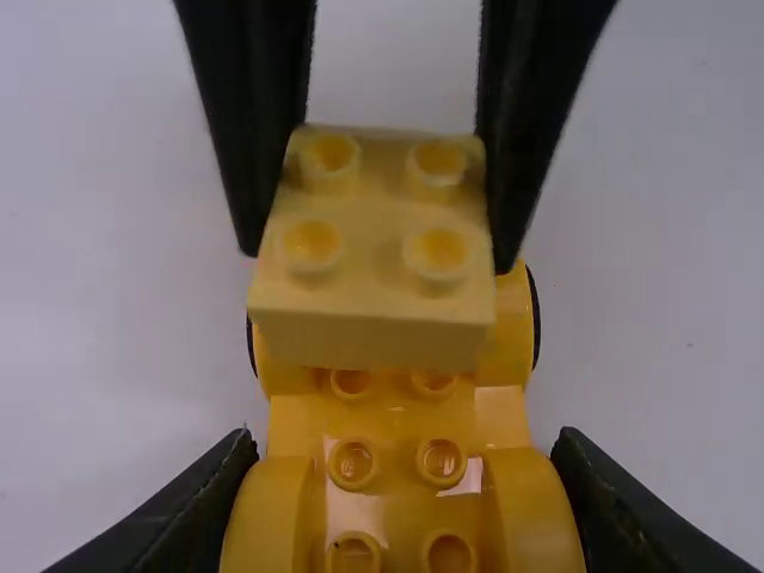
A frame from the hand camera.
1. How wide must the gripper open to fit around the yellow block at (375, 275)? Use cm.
3.5 centimetres
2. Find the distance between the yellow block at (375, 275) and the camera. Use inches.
2.7 inches
